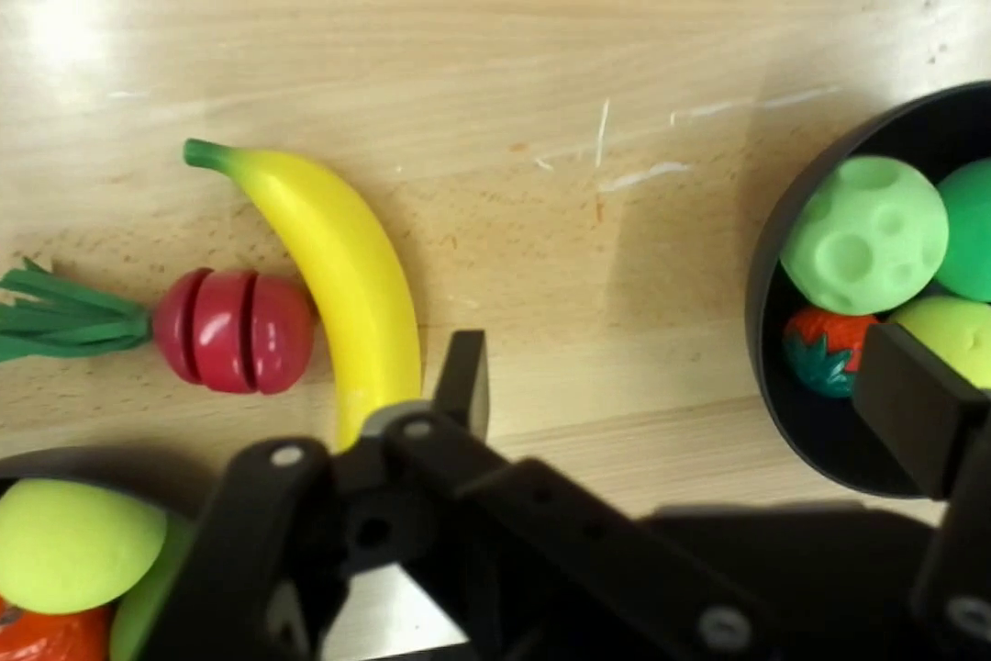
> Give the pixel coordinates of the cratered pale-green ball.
864,235
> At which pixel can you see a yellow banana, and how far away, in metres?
355,276, 0.261 metres
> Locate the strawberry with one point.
826,349
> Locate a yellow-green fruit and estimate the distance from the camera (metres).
965,341, 0.283 metres
